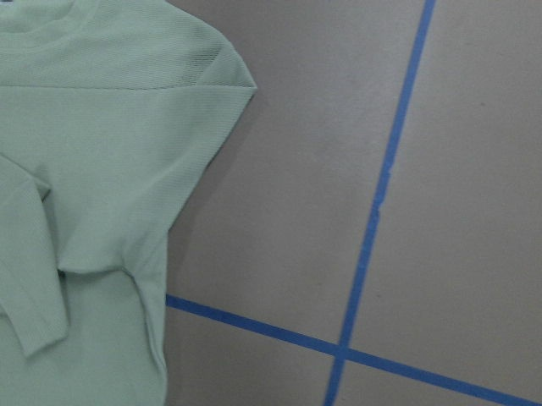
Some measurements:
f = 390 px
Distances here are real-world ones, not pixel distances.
line length point x=293, y=374 to point x=303, y=184 ... 6.7 inches
point x=521, y=259 z-depth ... 14.3 inches
point x=293, y=374 depth value ... 13.6 inches
Euclidean point x=483, y=43–point x=29, y=208 ... 18.4 inches
point x=478, y=144 → point x=521, y=259 length ... 4.5 inches
